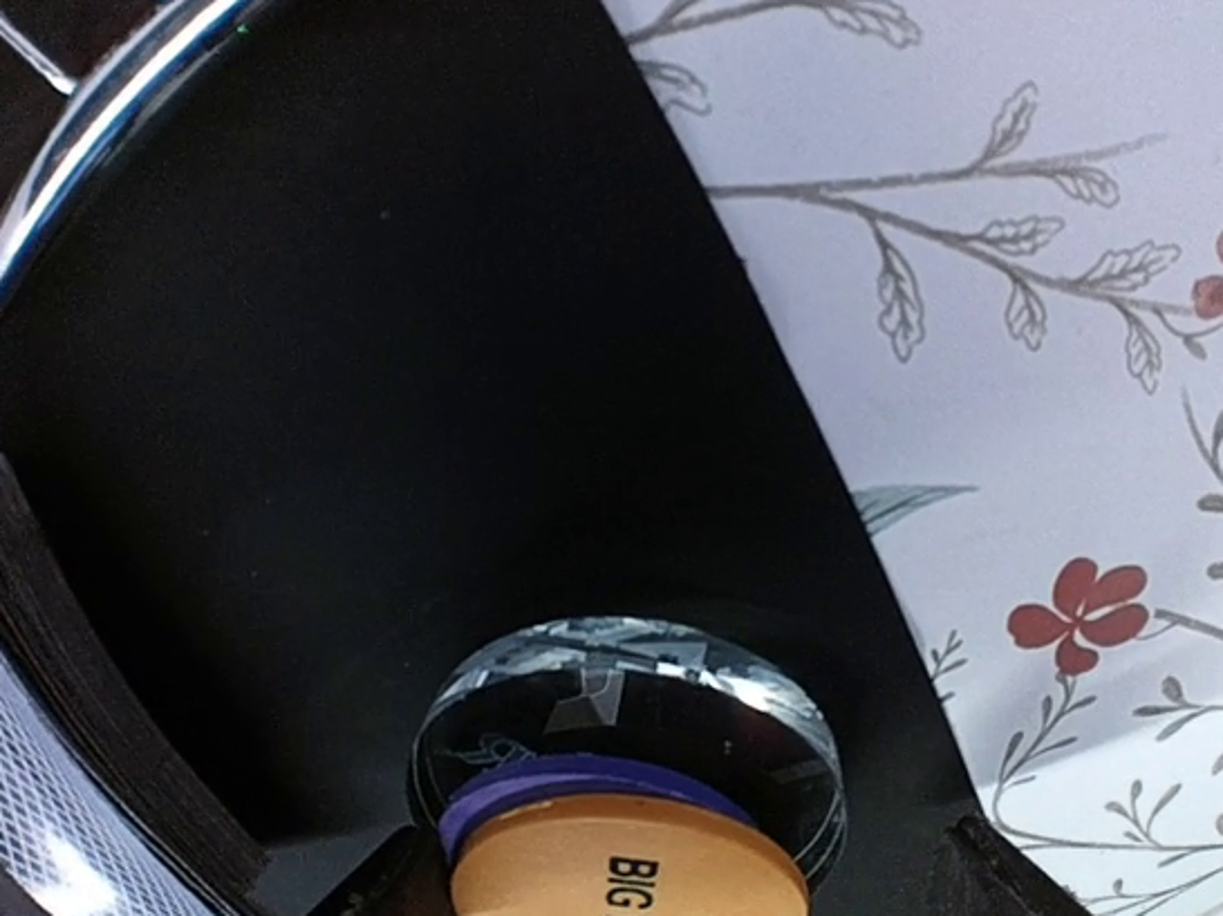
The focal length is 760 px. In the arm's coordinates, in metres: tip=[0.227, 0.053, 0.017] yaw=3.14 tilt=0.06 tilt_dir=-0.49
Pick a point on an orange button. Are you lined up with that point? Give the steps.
Orange button: at (623, 899)
Where the gripper would land: (691, 865)
Error right in the image ~ -0.008 m
Error up in the image ~ 0.005 m (measured in the arm's xy plane; from this camera angle, the point appears below the landing spot)
Image right, in the arm's axes = (cos(yaw), sin(yaw)) = (cos(3.14), sin(3.14)) = (-1.000, 0.002)
Image up, in the arm's axes = (-sin(yaw), cos(yaw)) = (-0.002, -1.000)
Move = error right * image right + error up * image up = -0.008 * (-1.000, 0.002) + 0.005 * (-0.002, -1.000) = (0.008, -0.005) m
Target = tip + move = (0.227, 0.053) + (0.008, -0.005) = (0.235, 0.048) m
Distance to move = sqrt(0.008**2 + (-0.005)**2) = 0.009 m
Lined up (within 0.02 m)? 0.009 < 0.02, so yes
